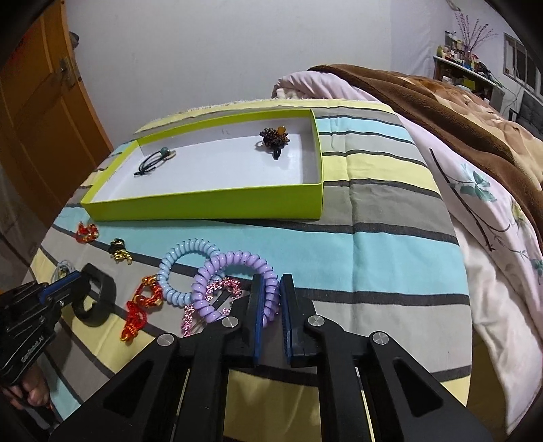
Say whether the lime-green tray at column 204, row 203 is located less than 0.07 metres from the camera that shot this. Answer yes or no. no
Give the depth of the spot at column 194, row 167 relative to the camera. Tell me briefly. Depth: 0.228 metres.
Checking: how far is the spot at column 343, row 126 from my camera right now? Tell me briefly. Around 0.244 metres.
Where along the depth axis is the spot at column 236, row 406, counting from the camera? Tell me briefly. Roughly 0.084 metres.
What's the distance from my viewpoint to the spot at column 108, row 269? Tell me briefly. About 0.155 metres from the camera.
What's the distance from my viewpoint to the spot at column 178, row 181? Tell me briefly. 0.216 metres, roughly.
